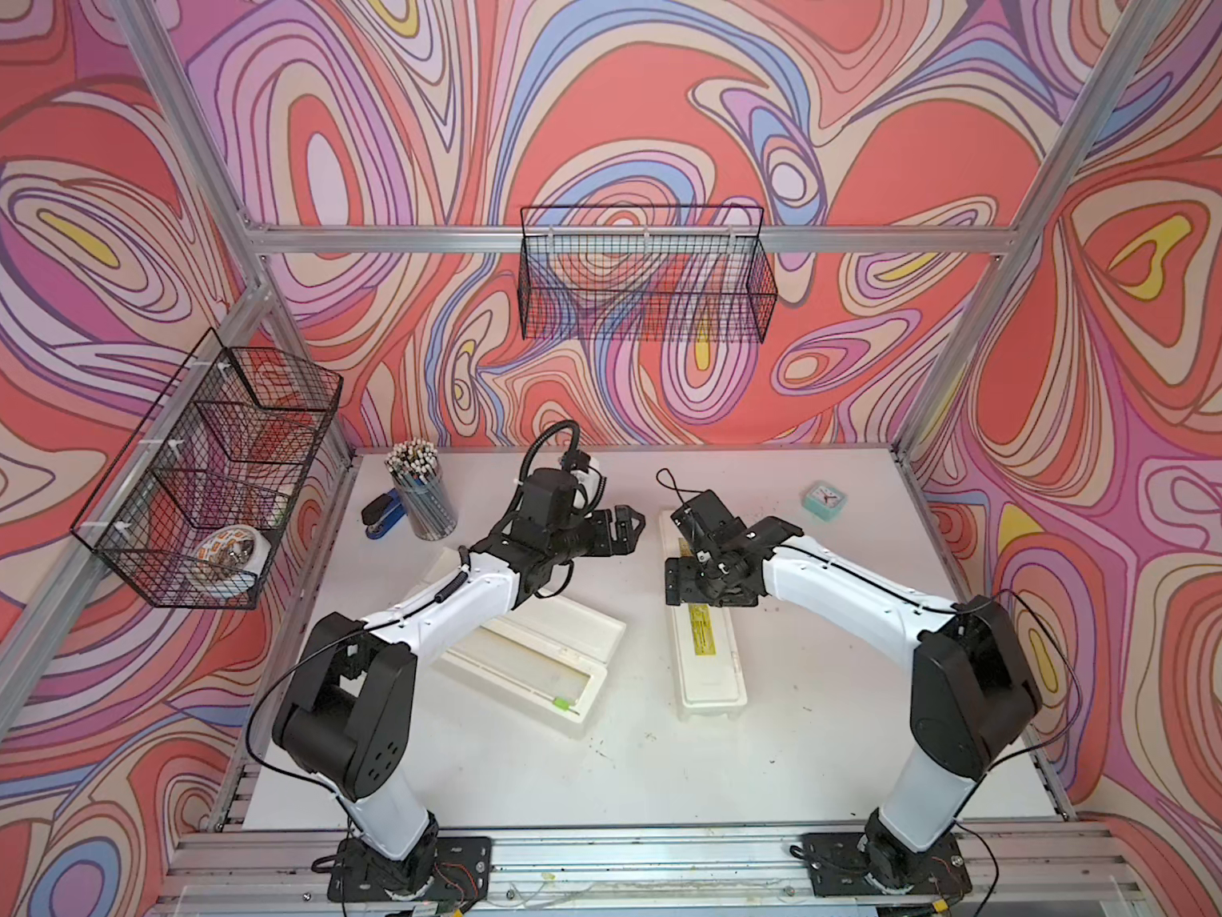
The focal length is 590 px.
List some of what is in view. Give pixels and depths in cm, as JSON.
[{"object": "tape roll in basket", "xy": [232, 547], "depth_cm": 74.3}, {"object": "cup of pencils", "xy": [415, 465], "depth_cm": 95.3}, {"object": "aluminium front rail", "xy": [654, 898], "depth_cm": 73.6}]
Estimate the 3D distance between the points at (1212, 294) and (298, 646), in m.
1.288
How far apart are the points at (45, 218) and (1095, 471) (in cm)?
126.4
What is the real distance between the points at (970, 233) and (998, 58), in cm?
22.6
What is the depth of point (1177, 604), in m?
0.675
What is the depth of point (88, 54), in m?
0.645
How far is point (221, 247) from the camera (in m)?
0.874
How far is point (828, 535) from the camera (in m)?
1.092
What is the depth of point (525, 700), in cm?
81.8
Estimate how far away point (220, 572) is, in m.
0.722
